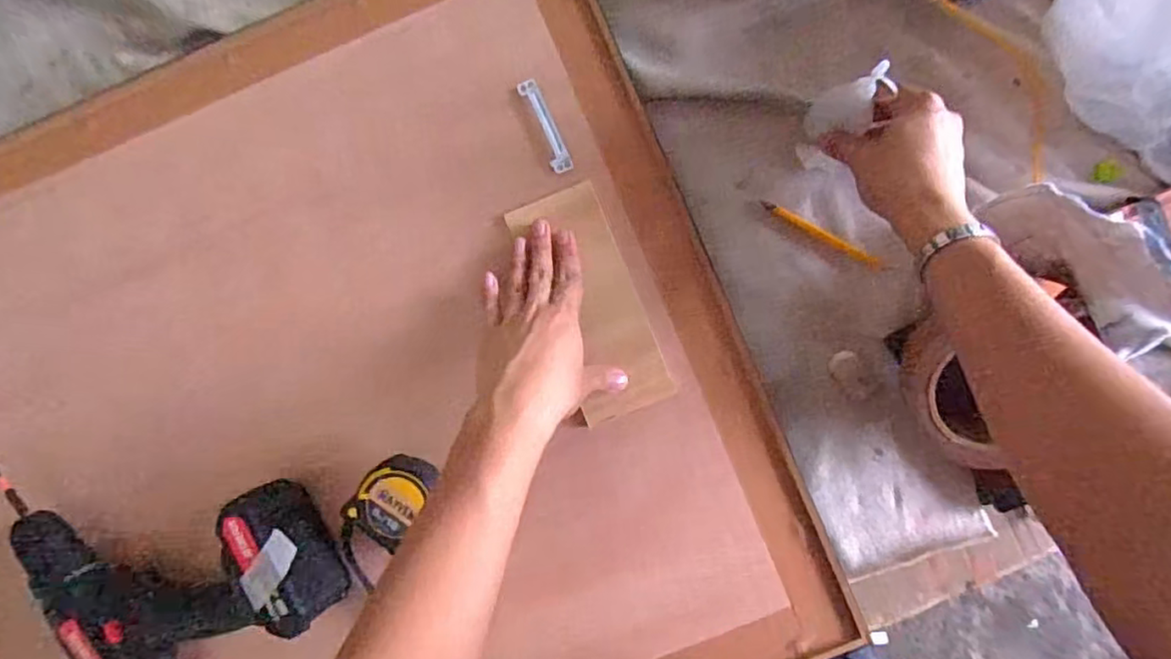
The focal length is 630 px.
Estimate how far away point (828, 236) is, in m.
0.512
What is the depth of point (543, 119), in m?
0.511
